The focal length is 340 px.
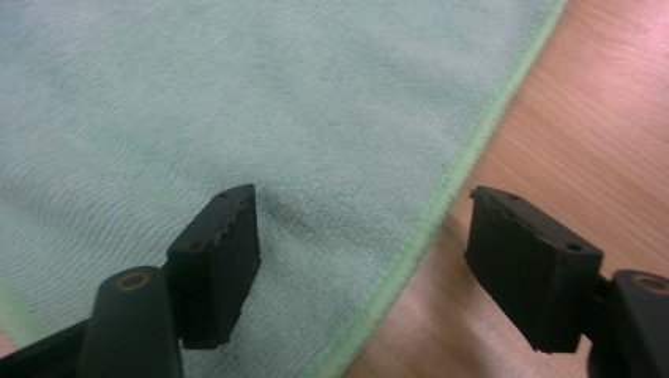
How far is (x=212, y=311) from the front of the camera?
0.214ft

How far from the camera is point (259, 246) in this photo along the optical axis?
0.095 metres

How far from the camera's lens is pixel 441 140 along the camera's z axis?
0.108 meters

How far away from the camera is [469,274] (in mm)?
106

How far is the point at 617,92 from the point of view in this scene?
5.31 inches

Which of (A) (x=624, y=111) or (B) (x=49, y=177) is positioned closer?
(B) (x=49, y=177)

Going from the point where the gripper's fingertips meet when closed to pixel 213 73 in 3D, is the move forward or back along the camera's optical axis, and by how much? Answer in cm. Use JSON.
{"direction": "forward", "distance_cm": 2.4}

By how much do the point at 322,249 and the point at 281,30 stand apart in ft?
0.325

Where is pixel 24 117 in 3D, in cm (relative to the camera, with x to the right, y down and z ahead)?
(-11.0, -2.5, 12.1)

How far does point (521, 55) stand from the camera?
0.138 metres

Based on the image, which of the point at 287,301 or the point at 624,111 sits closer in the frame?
the point at 287,301

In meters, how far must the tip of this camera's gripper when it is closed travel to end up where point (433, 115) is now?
0.039

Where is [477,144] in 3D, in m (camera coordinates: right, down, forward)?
(0.048, -0.015, 0.114)

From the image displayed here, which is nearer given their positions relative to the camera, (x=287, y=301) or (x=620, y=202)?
(x=287, y=301)

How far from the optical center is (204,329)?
0.065m

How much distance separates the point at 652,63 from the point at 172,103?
0.635ft

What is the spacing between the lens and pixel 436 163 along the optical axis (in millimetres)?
103

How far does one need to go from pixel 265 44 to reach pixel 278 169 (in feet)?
0.214

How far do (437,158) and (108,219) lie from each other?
0.100 m

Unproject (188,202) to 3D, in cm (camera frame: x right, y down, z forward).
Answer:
(-4.3, 0.4, 10.1)

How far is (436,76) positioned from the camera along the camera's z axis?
124 millimetres

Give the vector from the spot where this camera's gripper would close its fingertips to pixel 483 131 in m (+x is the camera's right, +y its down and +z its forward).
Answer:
(0.045, -0.027, 0.010)

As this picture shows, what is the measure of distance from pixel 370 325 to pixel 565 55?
0.447 feet

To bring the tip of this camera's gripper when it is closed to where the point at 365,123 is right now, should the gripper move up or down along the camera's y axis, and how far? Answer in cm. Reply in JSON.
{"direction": "up", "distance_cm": 2.8}
